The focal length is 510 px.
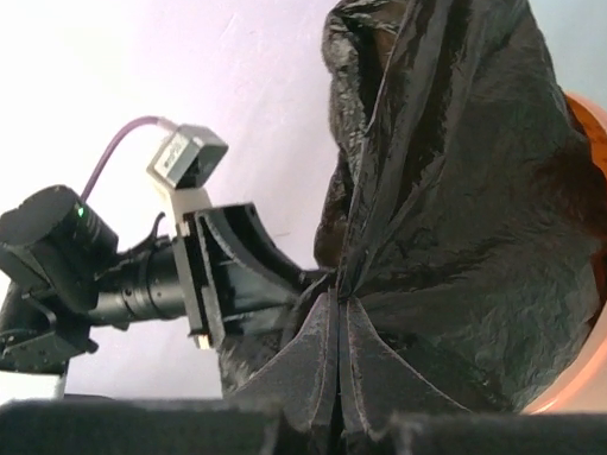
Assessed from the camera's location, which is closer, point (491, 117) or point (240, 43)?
point (491, 117)

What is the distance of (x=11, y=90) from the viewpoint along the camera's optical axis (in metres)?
0.696

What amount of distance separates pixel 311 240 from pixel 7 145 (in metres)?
0.482

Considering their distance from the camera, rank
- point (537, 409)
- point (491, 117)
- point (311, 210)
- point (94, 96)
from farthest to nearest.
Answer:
point (311, 210)
point (94, 96)
point (537, 409)
point (491, 117)

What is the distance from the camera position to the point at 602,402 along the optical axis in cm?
26.8

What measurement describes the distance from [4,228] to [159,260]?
0.102 meters

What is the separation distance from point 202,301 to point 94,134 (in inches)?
18.87

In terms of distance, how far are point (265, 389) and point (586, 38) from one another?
2.211ft

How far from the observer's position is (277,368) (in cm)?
8.9

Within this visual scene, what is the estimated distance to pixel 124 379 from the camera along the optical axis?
0.926 meters

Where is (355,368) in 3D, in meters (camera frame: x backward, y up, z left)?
(-0.088, -0.025, -0.009)

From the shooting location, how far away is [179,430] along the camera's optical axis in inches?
1.27

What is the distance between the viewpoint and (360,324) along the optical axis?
4.45 inches

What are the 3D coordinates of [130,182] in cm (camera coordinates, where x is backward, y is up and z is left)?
(-79.0, 6.7, 25.8)

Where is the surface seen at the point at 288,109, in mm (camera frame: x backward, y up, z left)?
(-824, 186, 23)

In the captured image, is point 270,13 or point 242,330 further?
point 270,13

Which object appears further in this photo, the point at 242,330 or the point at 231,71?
the point at 231,71

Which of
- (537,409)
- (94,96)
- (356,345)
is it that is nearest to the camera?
(356,345)

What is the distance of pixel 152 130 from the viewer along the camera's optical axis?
2.534 feet

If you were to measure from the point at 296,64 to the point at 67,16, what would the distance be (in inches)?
12.32

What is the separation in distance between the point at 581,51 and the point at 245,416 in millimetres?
698

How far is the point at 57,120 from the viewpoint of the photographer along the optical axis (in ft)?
2.383

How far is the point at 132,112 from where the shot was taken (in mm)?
752
